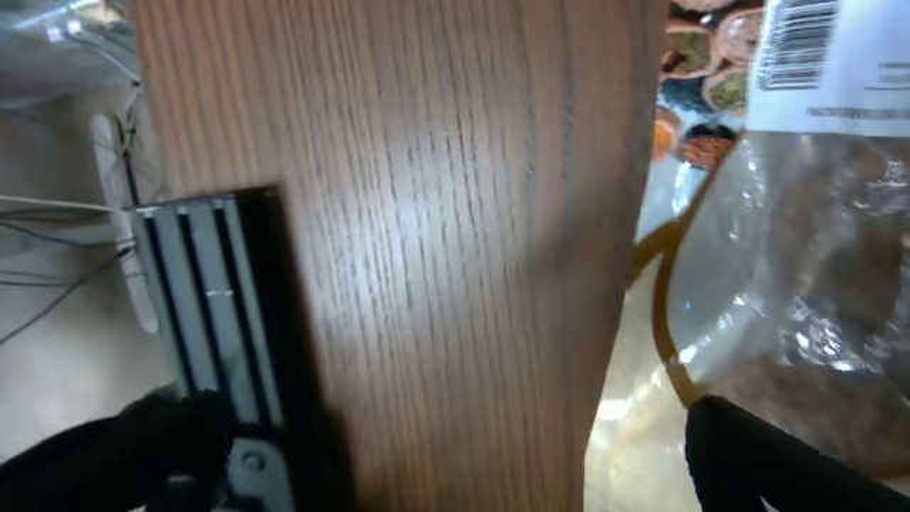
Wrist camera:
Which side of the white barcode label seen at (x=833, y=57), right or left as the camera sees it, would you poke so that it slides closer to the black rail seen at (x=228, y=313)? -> right
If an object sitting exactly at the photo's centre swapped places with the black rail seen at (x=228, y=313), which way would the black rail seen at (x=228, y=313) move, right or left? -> right
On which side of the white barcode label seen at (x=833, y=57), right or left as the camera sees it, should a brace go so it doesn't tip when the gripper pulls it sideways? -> left
